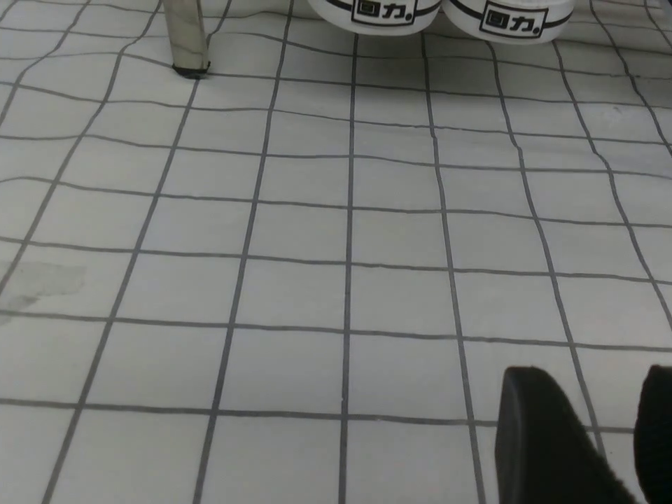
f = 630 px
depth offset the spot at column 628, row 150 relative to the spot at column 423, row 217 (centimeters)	6
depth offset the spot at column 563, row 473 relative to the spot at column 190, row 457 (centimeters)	-18
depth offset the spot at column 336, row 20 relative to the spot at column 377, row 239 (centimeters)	8
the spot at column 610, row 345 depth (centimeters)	31
